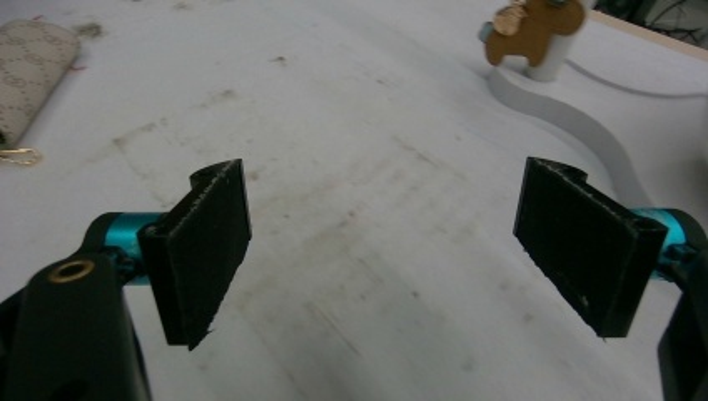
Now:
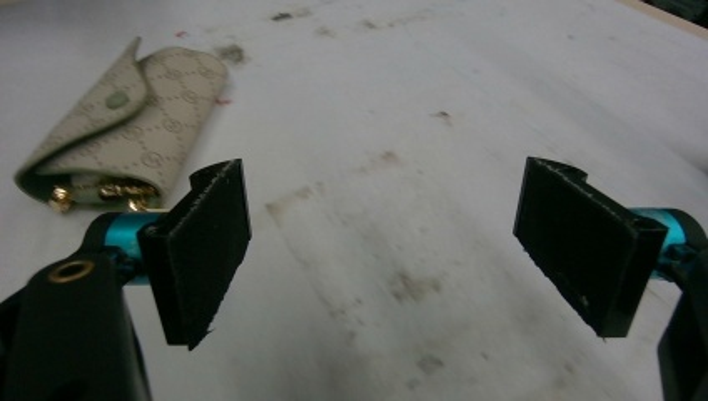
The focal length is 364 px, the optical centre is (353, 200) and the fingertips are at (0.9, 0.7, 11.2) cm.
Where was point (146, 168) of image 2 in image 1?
out of view
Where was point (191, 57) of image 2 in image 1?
[36, 28]
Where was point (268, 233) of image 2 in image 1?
[113, 158]
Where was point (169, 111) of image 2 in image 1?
[11, 69]
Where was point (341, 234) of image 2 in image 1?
[179, 152]
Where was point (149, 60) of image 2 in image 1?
out of view
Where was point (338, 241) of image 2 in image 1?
[177, 157]
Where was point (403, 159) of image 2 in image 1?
[240, 94]
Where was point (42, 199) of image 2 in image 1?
out of view
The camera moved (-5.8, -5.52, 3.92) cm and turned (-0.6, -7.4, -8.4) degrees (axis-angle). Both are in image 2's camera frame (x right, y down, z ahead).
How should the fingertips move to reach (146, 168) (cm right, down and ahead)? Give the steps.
Same point in image 1: out of view, so can't triangulate
Estimated depth ≈ 16.3 cm
Right of the camera = (x - centre x) * depth / focal length = (146 - 353) * 16.3 / 364 = -9.3 cm
Down from the camera = (y - centre y) * depth / focal length = (168 - 200) * 16.3 / 364 = -1.4 cm
Offset = (right, down, depth) - fingertips = (-9.3, -1.4, 16.3) - (0.9, 0.7, 11.2) = (-10.2, -2.1, 5.1) cm
Between the fingers? no
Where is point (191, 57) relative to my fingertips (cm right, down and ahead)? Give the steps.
Same point in image 1: (36, 28)
Lens distortion: small
Corrected for the turn = (36, 28) rotated by (0.6, 7.4, 8.4) degrees = (134, 2)
Parallax in x = 134 - 191 = -57 px
Pixels from centre = 134 - 353 = -219 px
Depth = (focal length * move right - pixels from centre * move ahead) / parallax = (364 * (-5.8) - (-219) * 3.92) / (-57) = (-2111.2 - (-858.48)) / (-57) = -1252.72 / (-57) = 22.0 cm
Right of the camera = (x - centre x) * depth / focal length = (191 - 353) * 22.0 / 364 = -9.8 cm
Down from the camera = (y - centre y) * depth / focal length = (57 - 200) * 22.0 / 364 = -8.6 cm
Offset = (right, down, depth) - fingertips = (-9.8, -8.6, 22.0) - (0.9, 0.7, 11.2) = (-10.7, -9.3, 10.8) cm
Between the fingers? no
